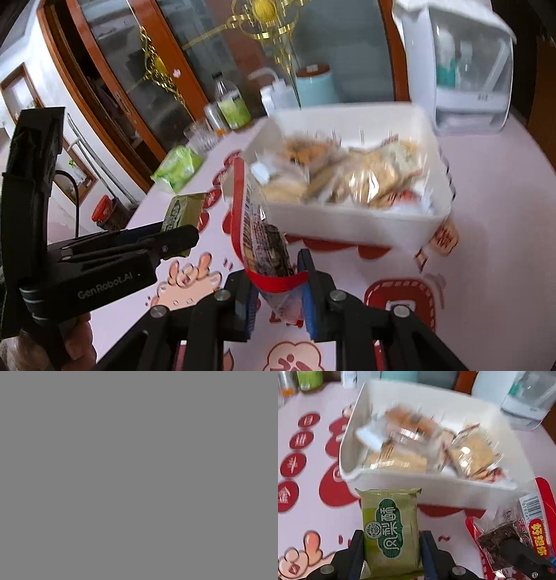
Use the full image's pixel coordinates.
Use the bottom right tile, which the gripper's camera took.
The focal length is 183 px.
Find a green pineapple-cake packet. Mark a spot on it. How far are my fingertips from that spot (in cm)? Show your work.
Where the fingertips would meet: at (389, 537), depth ~ 13.1 cm
Green pineapple-cake packet: at (390, 530), depth ~ 10.6 cm
Ahead = object depth - fingertip depth = 10.6 - 13.1 = -2.5 cm
Right of the fingertips ~ 0.0 cm
Down from the fingertips ~ -1.1 cm
Total distance = sqrt(ahead**2 + right**2 + down**2) = sqrt((-2.5)**2 + 0.0**2 + (-1.1)**2) = 2.7 cm
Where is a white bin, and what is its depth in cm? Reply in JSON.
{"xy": [450, 490], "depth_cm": 23.6}
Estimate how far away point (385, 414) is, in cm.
26.5
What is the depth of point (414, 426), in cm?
25.9
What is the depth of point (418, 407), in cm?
37.9
